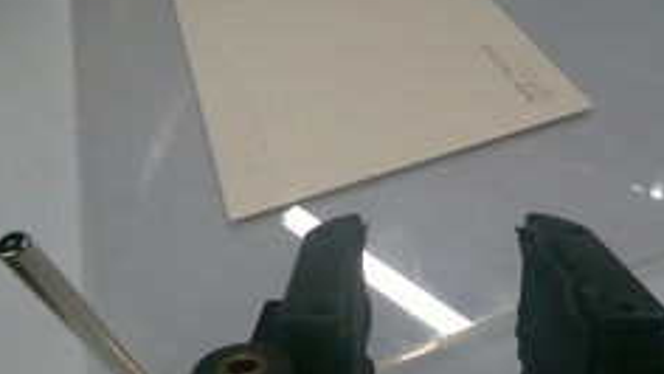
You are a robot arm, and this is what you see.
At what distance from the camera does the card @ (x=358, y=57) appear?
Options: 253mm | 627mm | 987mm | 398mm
253mm
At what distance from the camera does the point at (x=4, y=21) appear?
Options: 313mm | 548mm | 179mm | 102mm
313mm
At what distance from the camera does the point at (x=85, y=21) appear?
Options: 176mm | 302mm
302mm
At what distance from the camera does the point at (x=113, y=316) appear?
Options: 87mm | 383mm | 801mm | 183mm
183mm
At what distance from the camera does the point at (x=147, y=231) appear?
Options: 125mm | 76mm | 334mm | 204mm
204mm
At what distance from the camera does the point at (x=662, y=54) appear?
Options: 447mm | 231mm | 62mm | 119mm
231mm
